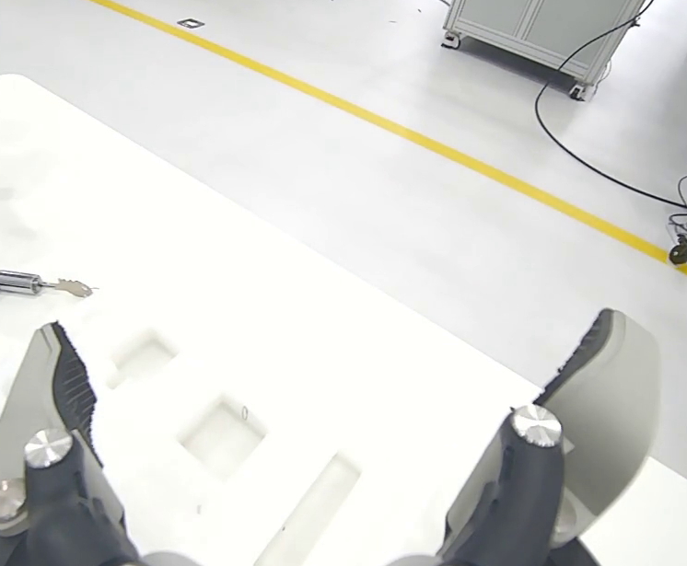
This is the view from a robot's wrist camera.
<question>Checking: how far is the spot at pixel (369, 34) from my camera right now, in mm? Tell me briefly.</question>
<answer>The range from the camera to the spot at pixel (369, 34) is 2620 mm.</answer>
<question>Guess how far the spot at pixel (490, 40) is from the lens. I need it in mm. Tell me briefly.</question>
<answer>From the lens, the spot at pixel (490, 40) is about 2540 mm away.</answer>
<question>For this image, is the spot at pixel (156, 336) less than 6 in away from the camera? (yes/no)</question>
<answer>no</answer>
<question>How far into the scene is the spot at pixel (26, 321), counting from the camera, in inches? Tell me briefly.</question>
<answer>In camera coordinates, the spot at pixel (26, 321) has a depth of 14 in.</answer>
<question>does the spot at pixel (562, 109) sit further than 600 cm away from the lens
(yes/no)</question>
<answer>no</answer>
